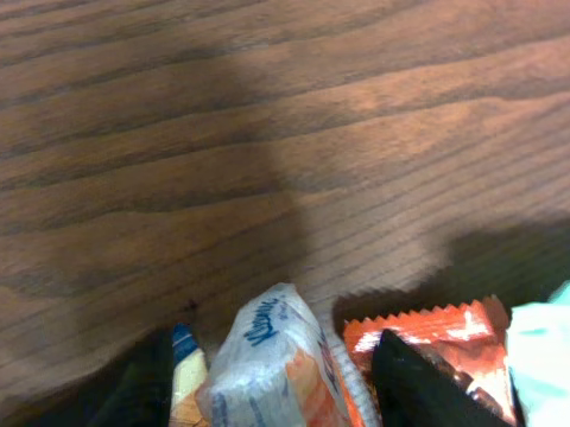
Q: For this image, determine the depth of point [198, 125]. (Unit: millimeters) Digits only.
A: 126
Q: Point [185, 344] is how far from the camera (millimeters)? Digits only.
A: 115
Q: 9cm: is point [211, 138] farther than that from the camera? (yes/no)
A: Yes
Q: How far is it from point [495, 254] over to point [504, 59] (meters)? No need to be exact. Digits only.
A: 0.07
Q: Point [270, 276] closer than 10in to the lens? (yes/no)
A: Yes
